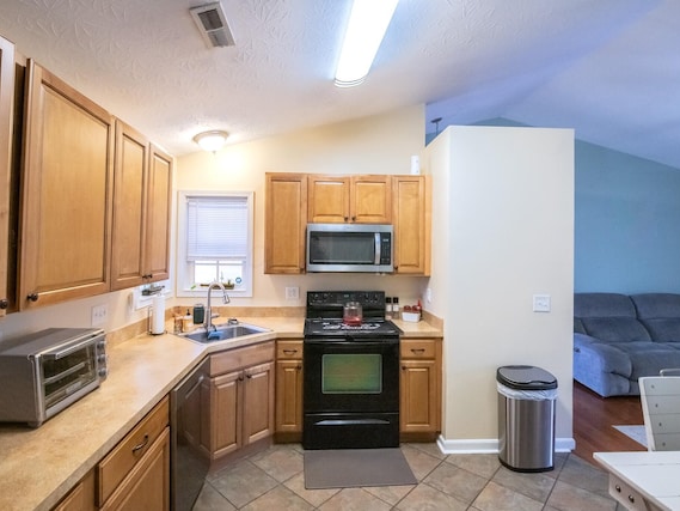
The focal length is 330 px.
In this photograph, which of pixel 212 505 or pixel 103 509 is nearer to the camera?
pixel 103 509

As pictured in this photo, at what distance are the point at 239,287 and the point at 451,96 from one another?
2.77 m

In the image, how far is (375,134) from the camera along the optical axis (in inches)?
128

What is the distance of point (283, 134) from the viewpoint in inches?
124

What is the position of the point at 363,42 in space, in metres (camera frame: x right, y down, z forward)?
(0.13, -1.22, 1.88)

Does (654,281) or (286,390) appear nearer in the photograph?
(286,390)

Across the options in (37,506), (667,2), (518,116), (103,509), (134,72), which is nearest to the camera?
(37,506)

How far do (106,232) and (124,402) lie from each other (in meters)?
0.77

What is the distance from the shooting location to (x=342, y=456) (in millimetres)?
2430

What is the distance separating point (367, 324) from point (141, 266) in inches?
69.5

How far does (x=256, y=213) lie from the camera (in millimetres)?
3104

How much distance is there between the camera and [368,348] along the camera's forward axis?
8.33ft

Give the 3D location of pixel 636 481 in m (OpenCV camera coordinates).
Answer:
(0.92, 0.71, 1.08)

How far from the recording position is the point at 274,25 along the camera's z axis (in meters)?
1.62

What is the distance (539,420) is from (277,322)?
2.08 meters

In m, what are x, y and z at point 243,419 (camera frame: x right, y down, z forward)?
(-0.70, 1.18, 2.31)

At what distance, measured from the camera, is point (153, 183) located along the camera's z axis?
198cm

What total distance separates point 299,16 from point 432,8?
31.0 inches

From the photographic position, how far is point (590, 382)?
382 centimetres

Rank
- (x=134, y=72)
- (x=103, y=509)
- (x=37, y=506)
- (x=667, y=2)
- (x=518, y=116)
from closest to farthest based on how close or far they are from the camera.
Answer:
1. (x=37, y=506)
2. (x=103, y=509)
3. (x=134, y=72)
4. (x=667, y=2)
5. (x=518, y=116)

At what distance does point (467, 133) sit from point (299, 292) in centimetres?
197

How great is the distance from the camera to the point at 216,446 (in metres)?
2.18

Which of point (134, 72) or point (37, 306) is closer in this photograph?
point (37, 306)
